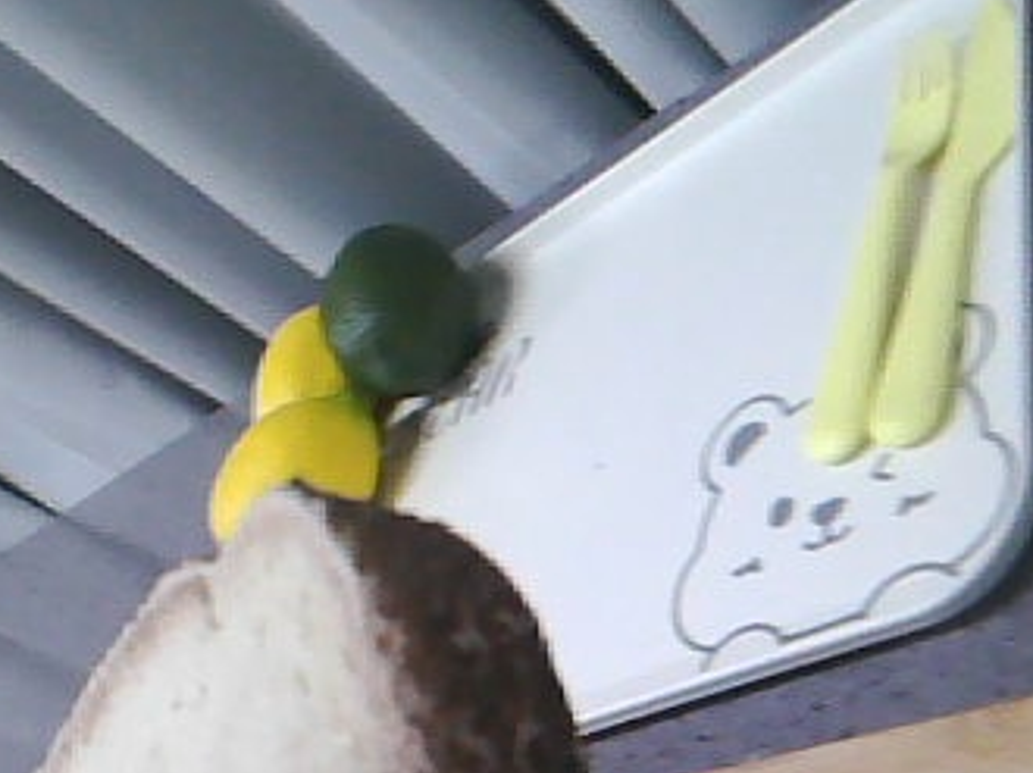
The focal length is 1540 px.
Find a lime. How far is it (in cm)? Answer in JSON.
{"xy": [395, 292], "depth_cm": 63.3}
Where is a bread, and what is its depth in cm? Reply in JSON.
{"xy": [327, 705], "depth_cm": 12.8}
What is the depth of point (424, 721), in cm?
11.3
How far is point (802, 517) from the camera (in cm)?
44.0
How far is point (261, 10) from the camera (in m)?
0.710
